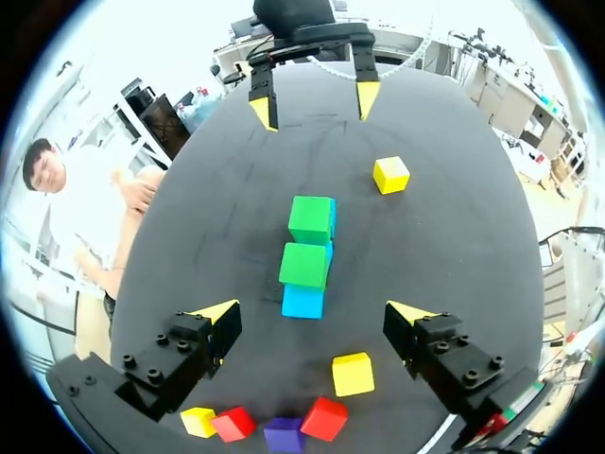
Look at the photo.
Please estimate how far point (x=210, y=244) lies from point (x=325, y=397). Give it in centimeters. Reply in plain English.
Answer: Estimated: 21.5 centimeters.
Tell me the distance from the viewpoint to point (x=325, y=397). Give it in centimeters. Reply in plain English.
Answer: Roughly 13.6 centimeters from the viewpoint.
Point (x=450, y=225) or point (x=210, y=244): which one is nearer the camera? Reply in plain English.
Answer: That would be point (x=450, y=225).
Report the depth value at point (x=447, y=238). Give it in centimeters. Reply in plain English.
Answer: That's 18.6 centimeters.
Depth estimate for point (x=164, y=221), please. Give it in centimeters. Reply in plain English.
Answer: 25.7 centimeters, roughly.
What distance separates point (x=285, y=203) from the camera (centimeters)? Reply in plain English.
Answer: Approximately 23.4 centimeters.
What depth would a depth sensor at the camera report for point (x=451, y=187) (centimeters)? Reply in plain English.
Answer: 21.2 centimeters from the camera.
